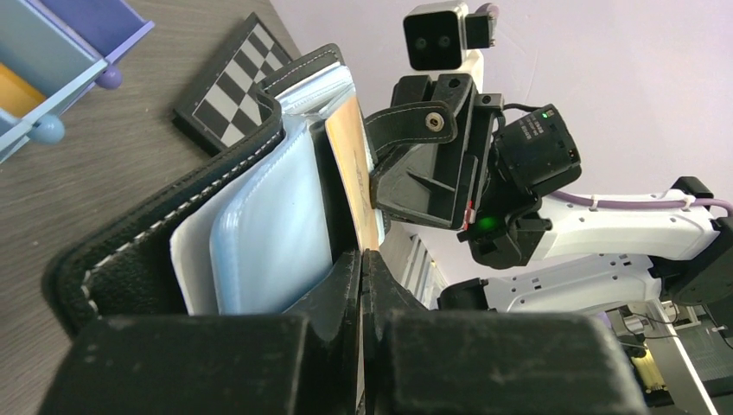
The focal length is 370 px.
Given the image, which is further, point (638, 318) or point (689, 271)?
point (638, 318)

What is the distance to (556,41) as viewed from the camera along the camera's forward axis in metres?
0.64

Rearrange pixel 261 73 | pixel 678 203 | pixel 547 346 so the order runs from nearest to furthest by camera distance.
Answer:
pixel 547 346
pixel 678 203
pixel 261 73

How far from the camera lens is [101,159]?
287 millimetres

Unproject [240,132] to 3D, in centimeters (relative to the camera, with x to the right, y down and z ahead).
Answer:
(-14.1, -8.5, 41.8)

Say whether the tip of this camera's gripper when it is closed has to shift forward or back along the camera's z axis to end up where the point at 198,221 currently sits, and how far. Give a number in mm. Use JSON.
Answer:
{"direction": "back", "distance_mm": 67}

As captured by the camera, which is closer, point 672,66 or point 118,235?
point 118,235

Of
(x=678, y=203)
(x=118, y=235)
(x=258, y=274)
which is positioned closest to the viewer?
(x=118, y=235)

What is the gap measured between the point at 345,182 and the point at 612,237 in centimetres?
34.9

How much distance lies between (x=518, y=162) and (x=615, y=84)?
49.7 cm

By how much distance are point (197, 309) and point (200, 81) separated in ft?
1.25

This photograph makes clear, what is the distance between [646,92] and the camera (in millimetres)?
638

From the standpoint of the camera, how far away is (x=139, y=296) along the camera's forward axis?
7.3 cm

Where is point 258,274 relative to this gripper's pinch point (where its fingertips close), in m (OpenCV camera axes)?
(-0.024, -0.002, -0.056)

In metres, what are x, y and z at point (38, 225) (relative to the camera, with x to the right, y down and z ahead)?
(-0.207, 0.011, 0.233)

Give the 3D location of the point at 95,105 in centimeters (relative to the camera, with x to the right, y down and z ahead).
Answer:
(-22.1, -8.4, 30.2)

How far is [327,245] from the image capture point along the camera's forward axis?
0.428 ft

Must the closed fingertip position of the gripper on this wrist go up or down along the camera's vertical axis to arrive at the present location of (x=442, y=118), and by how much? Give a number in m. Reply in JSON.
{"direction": "up", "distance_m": 0.063}

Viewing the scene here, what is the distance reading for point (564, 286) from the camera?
46.3 centimetres

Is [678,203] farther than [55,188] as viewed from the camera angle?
Yes

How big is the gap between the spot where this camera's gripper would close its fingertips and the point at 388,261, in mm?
512

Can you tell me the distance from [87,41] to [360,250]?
306mm

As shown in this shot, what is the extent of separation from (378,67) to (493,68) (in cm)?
21.5

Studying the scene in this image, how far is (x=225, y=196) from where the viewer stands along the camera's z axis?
89mm

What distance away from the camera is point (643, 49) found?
0.62 metres

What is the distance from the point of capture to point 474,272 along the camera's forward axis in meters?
0.85

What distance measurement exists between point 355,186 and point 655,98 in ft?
2.38
